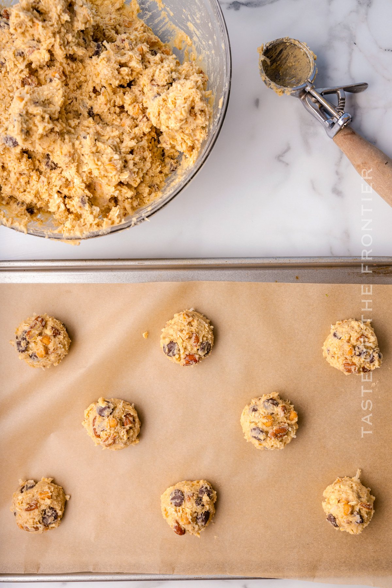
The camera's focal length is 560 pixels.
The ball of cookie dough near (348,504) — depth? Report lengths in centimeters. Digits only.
40.4
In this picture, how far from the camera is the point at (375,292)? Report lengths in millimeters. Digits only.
420
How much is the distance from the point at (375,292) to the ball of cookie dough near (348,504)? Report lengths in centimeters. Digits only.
15.5
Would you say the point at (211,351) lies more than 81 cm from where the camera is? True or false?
False
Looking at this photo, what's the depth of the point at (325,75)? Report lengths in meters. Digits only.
0.437
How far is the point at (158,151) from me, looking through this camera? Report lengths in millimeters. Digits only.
385
